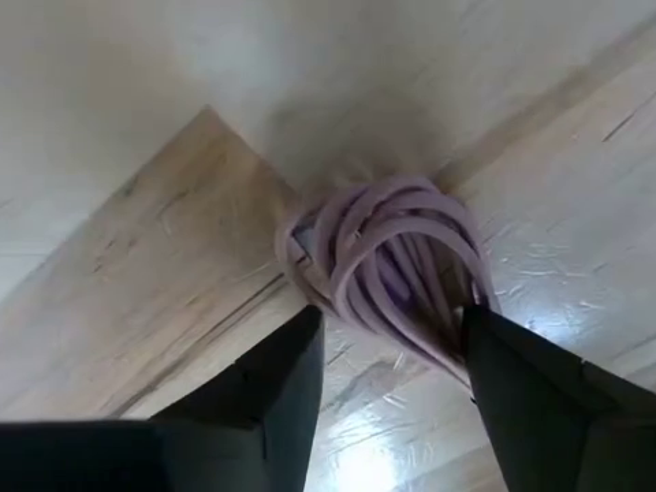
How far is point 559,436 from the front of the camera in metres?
0.063

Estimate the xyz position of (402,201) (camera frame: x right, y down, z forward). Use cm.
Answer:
(1.3, -0.7, 7.4)

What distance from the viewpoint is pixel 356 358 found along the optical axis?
0.102 metres

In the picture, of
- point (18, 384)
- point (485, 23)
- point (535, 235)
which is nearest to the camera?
point (485, 23)

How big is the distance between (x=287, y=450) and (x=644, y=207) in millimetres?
74

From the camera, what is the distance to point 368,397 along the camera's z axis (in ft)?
0.364

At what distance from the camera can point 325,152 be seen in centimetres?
6.9

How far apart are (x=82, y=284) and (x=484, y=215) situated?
2.98 inches

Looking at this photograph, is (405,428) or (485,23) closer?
(485,23)

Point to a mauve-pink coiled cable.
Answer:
[383,267]

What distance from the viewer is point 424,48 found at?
59mm

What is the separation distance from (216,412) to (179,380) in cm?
5.0

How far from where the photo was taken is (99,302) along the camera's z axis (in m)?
0.089

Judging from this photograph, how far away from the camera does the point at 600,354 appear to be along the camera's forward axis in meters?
0.100

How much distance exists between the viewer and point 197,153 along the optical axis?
69mm

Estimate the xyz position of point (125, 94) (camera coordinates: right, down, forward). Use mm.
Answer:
(-28, -21, 64)

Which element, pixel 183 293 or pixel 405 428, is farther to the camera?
pixel 405 428

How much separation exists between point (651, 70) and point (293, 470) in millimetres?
84
